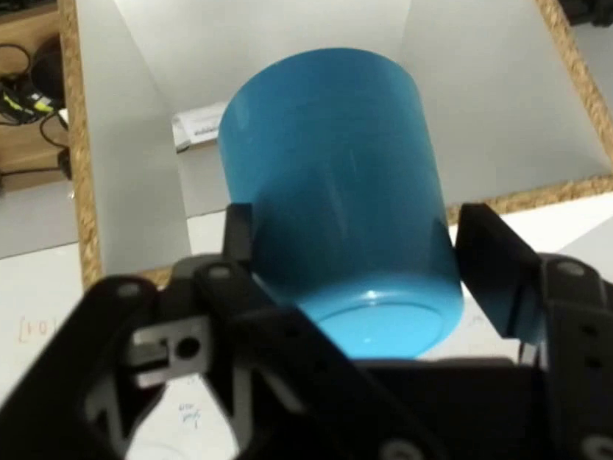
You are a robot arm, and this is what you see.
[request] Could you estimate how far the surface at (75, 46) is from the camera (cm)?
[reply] 33.9
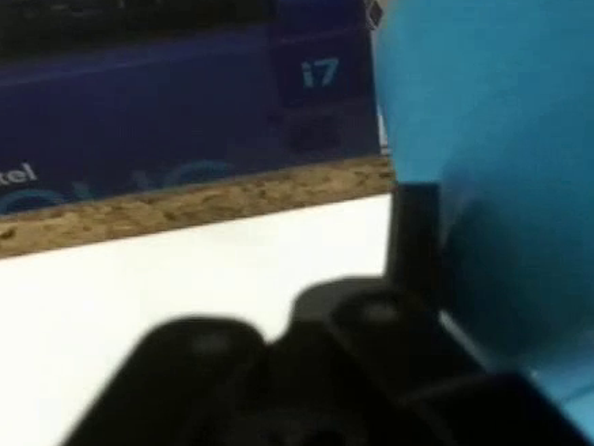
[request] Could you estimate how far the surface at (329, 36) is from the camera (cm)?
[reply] 32.5
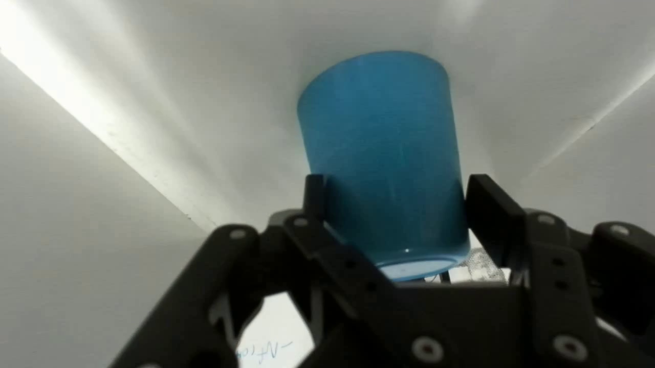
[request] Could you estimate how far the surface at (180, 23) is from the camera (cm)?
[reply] 13.4
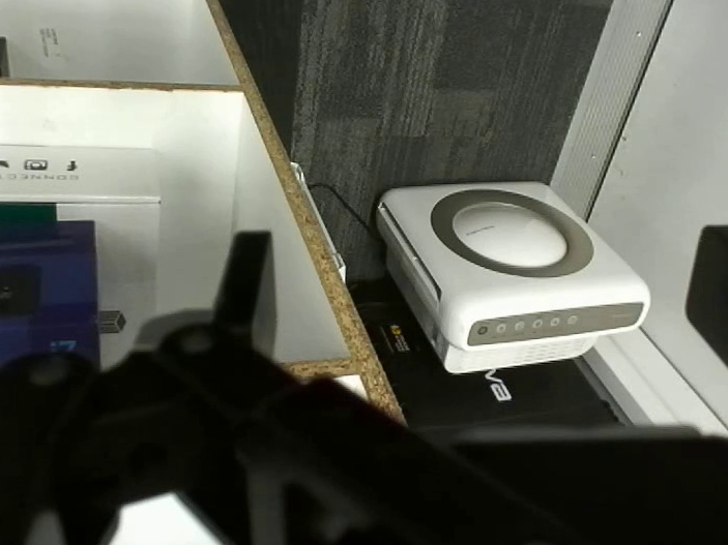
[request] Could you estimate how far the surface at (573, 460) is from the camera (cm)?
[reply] 9.1
